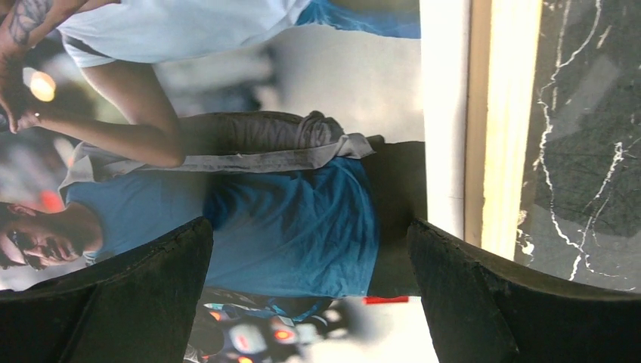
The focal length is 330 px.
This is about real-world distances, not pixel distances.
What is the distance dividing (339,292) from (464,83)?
4.51 inches

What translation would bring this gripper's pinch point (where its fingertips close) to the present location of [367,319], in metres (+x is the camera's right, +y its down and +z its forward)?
(0.032, 0.057, 0.031)

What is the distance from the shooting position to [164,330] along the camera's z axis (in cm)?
10.1

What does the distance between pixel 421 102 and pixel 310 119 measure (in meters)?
0.043

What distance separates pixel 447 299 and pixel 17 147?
0.174 meters

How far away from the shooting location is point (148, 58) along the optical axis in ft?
0.380

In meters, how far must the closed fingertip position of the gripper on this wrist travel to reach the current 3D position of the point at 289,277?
0.036

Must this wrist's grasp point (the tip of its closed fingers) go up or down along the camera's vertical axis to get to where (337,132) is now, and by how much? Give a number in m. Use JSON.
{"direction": "up", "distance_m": 0.038}

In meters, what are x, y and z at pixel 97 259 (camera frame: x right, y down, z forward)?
(-0.107, 0.037, 0.159)

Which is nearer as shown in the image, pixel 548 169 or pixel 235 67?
pixel 235 67

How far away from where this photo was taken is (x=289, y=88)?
121 mm

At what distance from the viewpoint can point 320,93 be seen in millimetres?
122

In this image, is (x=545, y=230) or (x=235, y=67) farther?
(x=545, y=230)

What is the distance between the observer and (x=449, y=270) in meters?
0.104

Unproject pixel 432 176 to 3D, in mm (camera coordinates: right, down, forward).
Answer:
(50, -4, 139)

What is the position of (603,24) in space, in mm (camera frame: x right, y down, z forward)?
(103, -57, 116)

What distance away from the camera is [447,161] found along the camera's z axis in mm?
135

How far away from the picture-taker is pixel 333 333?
18.6 centimetres

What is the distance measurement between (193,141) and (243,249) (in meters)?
0.058

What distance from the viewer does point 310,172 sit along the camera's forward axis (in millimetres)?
138

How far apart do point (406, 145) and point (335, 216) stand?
44 millimetres

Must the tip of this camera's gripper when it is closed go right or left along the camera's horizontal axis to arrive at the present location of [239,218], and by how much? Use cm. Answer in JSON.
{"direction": "left", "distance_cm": 3.2}

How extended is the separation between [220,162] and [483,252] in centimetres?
10.3

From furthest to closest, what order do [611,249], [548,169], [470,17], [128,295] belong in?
[611,249] → [548,169] → [470,17] → [128,295]

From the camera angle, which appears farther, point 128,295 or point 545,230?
point 545,230

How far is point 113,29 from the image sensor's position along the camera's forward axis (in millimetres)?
111

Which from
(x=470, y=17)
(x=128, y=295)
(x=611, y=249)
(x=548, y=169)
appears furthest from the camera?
(x=611, y=249)
